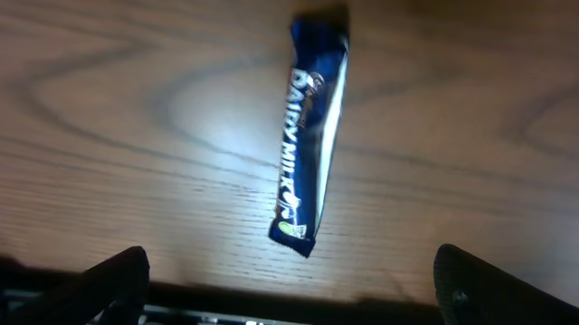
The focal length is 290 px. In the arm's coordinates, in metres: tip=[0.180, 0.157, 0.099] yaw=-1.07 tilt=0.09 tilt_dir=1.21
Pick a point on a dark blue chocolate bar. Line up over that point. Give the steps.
Dark blue chocolate bar: pixel (320, 41)
Spot straight below the gripper: (295, 167)
Error right in the picture ≈ 0.012 m
Error up in the picture ≈ 0.071 m
Picture right, in the arm's axes = (cos(yaw), sin(yaw)) = (cos(-1.07), sin(-1.07)) = (0.480, -0.877)
Picture up, in the arm's axes = (-sin(yaw), cos(yaw)) = (0.877, 0.480)
Move = error right * picture right + error up * picture up = 0.012 * (0.480, -0.877) + 0.071 * (0.877, 0.480) = (0.068, 0.024) m
Target = tip + move = (0.180, 0.157) + (0.068, 0.024) = (0.248, 0.181) m
Length of the move = sqrt(0.068^2 + 0.024^2) = 0.072 m
Lined up before moving (within 0.02 m)? 0.072 >= 0.02, so no
